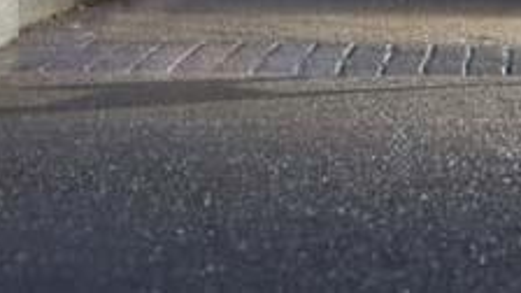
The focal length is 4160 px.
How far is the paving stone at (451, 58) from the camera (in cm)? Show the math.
Endpoints: (424, 65), (469, 65)
Actual size ≈ 16.3 cm
Size in the image = 469 − 424 = 45 px
Distance from the camera = focal length × actual size ÷ size in the image = 4160 × 16.3 ÷ 45 = 1506.8 cm
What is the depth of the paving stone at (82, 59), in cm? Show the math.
Endpoints: (48, 60), (112, 47)
Actual size ≈ 23.3 cm
Size in the image = √((112 − 48)² + (60 − 47)²) = 65 px
Distance from the camera = focal length × actual size ÷ size in the image = 4160 × 23.3 ÷ 65 = 1491.2 cm
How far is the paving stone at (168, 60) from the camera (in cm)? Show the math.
Endpoints: (132, 71), (203, 42)
Actual size ≈ 27.9 cm
Size in the image = √((203 − 132)² + (71 − 42)²) = 77 px
Distance from the camera = focal length × actual size ÷ size in the image = 4160 × 27.9 ÷ 77 = 1507.3 cm
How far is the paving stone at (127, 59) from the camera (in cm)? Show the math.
Endpoints: (88, 71), (158, 45)
Actual size ≈ 26.9 cm
Size in the image = √((158 − 88)² + (71 − 45)²) = 75 px
Distance from the camera = focal length × actual size ÷ size in the image = 4160 × 26.9 ÷ 75 = 1492.1 cm
